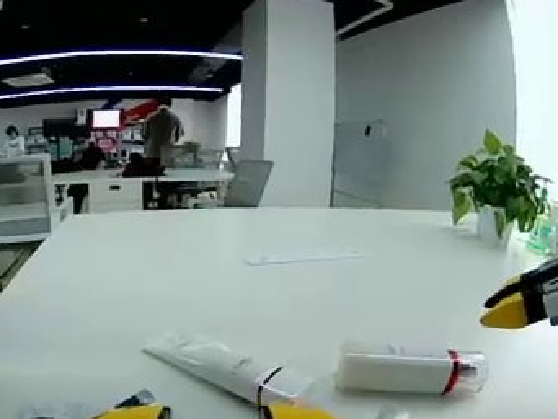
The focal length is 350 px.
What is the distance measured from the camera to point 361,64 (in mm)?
3904

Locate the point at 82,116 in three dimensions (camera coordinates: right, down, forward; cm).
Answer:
(-310.2, -161.5, 480.8)

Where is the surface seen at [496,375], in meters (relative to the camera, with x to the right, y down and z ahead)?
(0.275, 0.184, 0.319)

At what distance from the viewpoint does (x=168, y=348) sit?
340 millimetres

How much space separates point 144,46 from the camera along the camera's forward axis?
4474mm

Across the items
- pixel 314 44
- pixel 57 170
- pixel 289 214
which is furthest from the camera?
pixel 314 44

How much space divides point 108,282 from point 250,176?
6.492 feet

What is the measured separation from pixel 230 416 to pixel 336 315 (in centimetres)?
24.9

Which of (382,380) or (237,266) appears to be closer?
(382,380)

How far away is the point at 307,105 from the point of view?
10.704 ft

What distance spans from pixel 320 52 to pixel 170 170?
1919mm

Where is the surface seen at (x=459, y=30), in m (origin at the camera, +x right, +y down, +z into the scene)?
(1.755, -1.698, 2.592)

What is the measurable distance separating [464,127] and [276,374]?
10.006 feet

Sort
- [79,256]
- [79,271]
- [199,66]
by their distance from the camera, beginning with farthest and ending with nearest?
[199,66] > [79,256] > [79,271]

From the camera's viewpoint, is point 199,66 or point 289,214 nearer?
point 289,214

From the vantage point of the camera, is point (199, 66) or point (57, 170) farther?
point (199, 66)

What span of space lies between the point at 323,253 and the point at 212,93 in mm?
5498

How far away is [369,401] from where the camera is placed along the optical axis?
0.933 ft

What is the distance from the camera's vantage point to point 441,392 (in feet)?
0.947

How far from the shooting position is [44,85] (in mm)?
4520

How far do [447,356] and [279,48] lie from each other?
3.275 metres

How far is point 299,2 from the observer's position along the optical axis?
3.141m

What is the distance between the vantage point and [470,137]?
8.599ft
